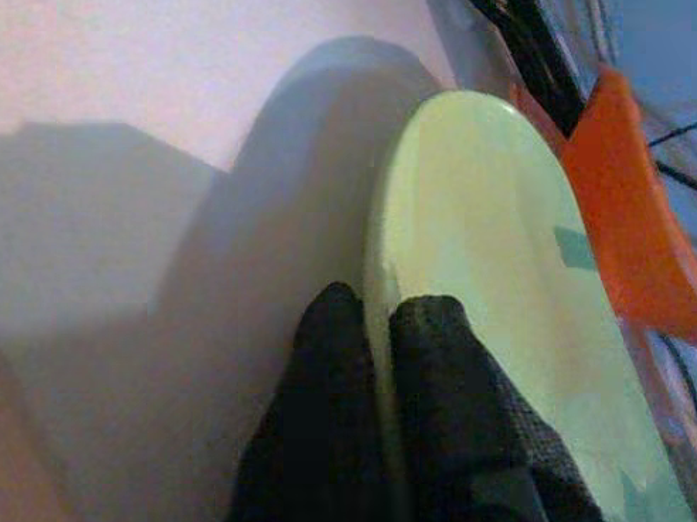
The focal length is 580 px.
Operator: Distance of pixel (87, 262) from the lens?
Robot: 75 millimetres from the camera.
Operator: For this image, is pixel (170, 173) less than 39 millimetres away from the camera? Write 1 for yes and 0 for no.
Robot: 0
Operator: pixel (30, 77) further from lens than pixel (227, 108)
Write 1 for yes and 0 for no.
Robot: 0
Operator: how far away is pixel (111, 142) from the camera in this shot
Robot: Close to 86 millimetres.
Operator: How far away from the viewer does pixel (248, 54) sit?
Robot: It's 122 millimetres away.
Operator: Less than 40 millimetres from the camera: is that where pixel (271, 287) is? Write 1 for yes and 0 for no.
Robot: 0
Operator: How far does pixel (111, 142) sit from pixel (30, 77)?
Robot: They're about 14 millimetres apart.
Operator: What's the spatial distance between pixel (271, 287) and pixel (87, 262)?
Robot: Close to 32 millimetres.
